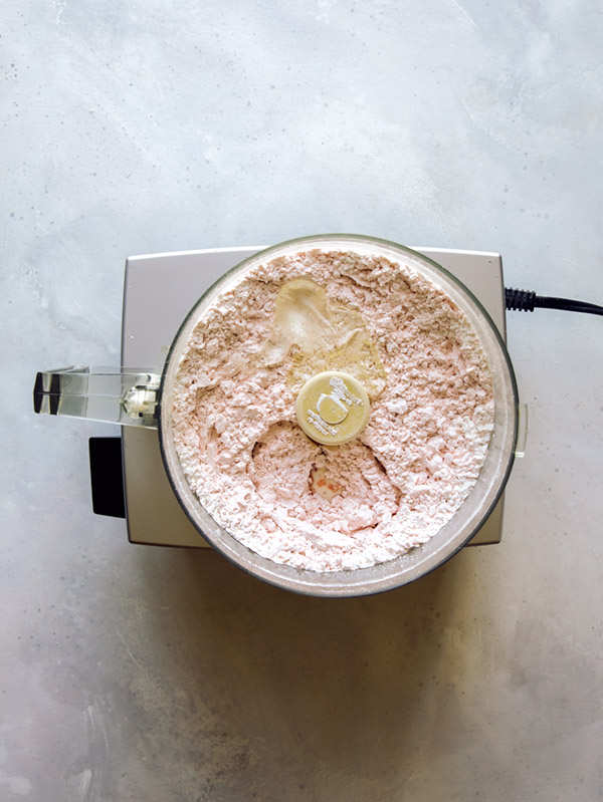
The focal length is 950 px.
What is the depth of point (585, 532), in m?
0.67
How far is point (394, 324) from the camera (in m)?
0.54
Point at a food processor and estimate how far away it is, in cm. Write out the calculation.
Pixel: (155, 391)
Endpoints: (38, 387), (517, 420)
Span in pixels = sqrt((517 - 38)**2 + (420 - 387)**2) = 480 px
Physical span ~ 27.0 cm
Distance from the camera = focal length * physical span / span in pixels = 950 * 27.0 / 480 = 53.4 cm
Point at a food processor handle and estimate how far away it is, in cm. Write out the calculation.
Pixel: (99, 394)
Endpoints: (33, 389), (157, 398)
Span in pixels = sqrt((157 - 33)**2 + (398 - 389)**2) = 124 px
Physical span ~ 7.0 cm
Distance from the camera = focal length * physical span / span in pixels = 950 * 7.0 / 124 = 53.6 cm
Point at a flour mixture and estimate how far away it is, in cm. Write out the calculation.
Pixel: (353, 473)
Endpoints: (241, 542), (422, 277)
Span in pixels = sqrt((422 - 241)**2 + (542 - 277)**2) = 321 px
Physical span ~ 18.1 cm
Distance from the camera = focal length * physical span / span in pixels = 950 * 18.1 / 321 = 53.6 cm
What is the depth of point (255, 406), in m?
0.54
